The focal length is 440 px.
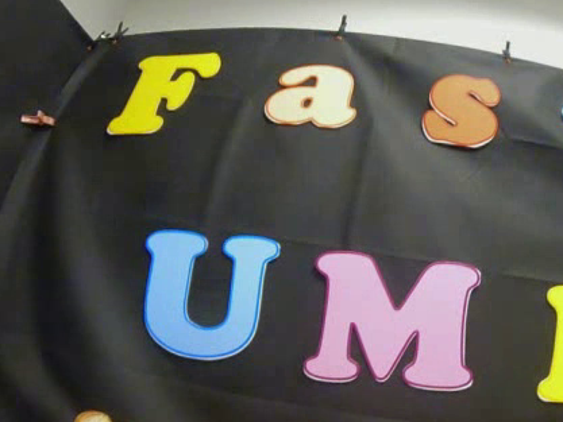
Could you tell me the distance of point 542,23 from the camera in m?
1.622

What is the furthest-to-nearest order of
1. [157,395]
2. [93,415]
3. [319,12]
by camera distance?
[319,12], [157,395], [93,415]

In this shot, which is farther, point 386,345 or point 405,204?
point 405,204

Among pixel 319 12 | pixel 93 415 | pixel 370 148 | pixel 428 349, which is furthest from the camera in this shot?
pixel 319 12

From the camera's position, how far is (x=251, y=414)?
79.4cm

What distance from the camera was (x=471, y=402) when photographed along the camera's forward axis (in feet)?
2.304

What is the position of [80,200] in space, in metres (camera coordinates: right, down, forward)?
(-0.563, -0.058, 1.134)

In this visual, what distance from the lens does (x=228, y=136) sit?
43.29 inches

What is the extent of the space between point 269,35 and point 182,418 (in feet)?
3.869

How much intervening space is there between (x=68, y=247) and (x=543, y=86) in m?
1.341

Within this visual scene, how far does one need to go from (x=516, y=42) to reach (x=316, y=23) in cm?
64.0

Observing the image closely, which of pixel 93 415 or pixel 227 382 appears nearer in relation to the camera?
pixel 93 415

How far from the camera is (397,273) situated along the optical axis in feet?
2.793

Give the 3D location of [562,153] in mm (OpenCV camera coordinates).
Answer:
(652, -188, 905)

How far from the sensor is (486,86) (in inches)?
41.46

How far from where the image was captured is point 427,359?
0.760 metres

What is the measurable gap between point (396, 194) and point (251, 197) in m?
0.320

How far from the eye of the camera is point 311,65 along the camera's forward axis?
3.864 ft

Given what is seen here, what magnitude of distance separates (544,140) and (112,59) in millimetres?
1390

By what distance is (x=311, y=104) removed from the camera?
1.105 m

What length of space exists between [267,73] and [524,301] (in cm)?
93.3

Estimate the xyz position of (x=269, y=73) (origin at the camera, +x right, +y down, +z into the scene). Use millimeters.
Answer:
(-59, -433, 1182)

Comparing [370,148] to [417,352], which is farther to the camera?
[370,148]
